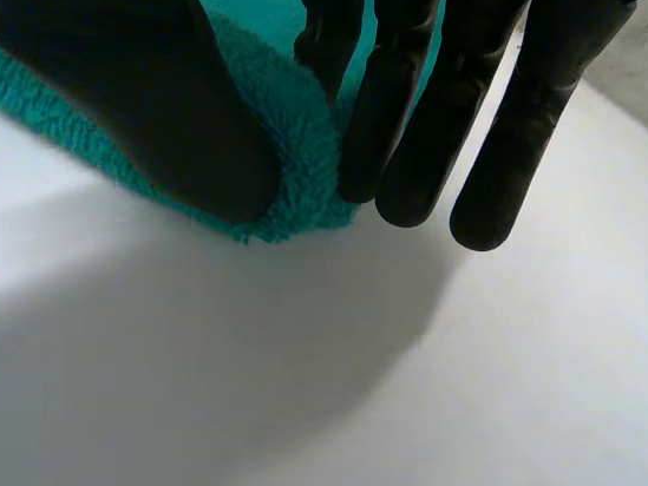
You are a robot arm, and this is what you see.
The point at (419, 159) is at a depth of 0.119 metres.
The range from the camera to the point at (163, 243) is 0.119 metres.
The point at (163, 243) and the point at (465, 71) are 0.089 metres apart.
The 3D distance between the point at (321, 70) and the point at (76, 133) comes to 0.071 metres.
A string stretched from the point at (419, 159) to the point at (561, 69) would measure 0.038 metres.
The camera depth at the point at (561, 69) is 0.103 metres.
Relative to the camera, the point at (465, 71) sits at a depth of 0.118 metres.
Comparing how far the point at (485, 485) and the point at (321, 70) are from the camera, the farther is the point at (321, 70).
